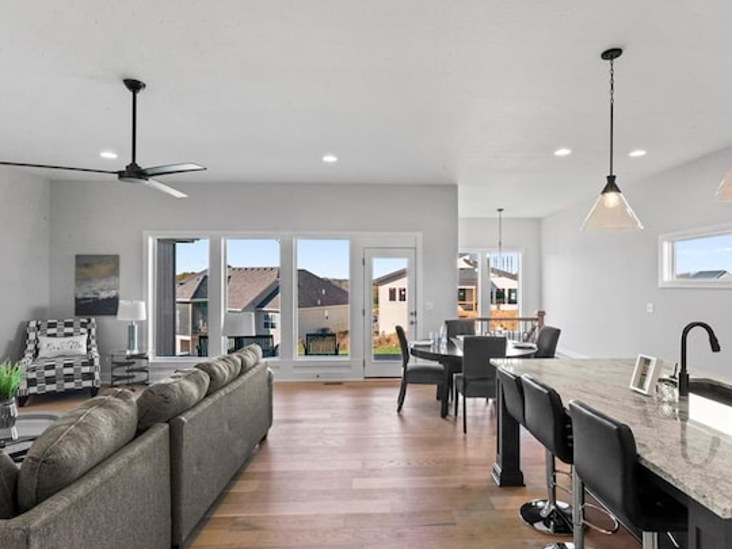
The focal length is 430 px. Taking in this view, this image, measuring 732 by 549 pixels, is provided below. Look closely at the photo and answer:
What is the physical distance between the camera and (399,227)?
629 cm

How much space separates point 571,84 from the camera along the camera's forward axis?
297 cm

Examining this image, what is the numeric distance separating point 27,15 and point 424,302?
5.03 metres

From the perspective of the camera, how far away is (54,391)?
17.5ft

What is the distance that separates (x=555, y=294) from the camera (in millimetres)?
8928

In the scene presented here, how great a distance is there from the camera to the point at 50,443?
1567 millimetres

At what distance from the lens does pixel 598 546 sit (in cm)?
223

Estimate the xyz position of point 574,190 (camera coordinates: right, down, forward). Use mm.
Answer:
(3300, -1331, 6577)

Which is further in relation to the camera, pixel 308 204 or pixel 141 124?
pixel 308 204

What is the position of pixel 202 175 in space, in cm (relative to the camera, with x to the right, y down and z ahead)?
(-218, -133, 591)

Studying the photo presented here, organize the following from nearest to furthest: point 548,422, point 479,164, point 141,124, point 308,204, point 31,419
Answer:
point 548,422, point 31,419, point 141,124, point 479,164, point 308,204

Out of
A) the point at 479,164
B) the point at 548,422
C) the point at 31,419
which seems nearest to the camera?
the point at 548,422

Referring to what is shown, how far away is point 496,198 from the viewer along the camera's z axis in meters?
7.31

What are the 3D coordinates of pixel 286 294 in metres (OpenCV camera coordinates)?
(-1.14, 0.30, 6.35)

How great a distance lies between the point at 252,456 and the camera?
3575mm

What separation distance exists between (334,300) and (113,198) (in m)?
3.45

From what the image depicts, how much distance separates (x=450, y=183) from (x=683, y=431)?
507 centimetres

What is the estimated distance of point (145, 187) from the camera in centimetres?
634

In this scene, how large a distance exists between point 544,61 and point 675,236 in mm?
3766

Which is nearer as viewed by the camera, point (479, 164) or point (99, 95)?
point (99, 95)

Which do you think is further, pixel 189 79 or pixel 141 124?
pixel 141 124

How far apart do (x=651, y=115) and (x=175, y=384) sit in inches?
163

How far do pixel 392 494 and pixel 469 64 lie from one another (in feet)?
9.40
